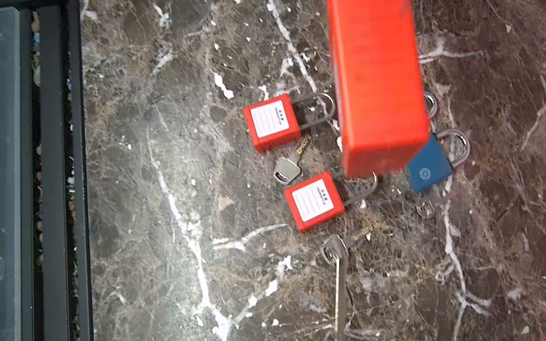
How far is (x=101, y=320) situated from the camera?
1.011 ft

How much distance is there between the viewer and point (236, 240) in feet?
1.00

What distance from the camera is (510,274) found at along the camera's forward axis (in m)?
0.25

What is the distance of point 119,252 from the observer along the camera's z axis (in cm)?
32.0

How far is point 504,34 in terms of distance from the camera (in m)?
0.31

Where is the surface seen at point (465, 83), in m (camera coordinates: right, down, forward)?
(0.201, -0.086, 0.301)

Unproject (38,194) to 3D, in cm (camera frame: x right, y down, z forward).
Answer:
(-21.7, 2.3, 35.1)

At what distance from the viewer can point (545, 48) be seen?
11.62 inches

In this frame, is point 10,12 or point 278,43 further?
point 10,12

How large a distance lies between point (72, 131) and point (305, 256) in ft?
0.84

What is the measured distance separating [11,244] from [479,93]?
467mm

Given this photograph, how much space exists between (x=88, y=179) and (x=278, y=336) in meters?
0.23

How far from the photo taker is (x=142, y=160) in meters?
0.34

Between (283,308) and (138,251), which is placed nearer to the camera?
(283,308)

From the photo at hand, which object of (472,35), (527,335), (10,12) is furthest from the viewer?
(10,12)

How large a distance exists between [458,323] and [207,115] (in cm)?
30.4

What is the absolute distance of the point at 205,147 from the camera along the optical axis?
0.33 m

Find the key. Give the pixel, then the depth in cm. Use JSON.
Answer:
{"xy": [340, 306], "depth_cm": 21.4}
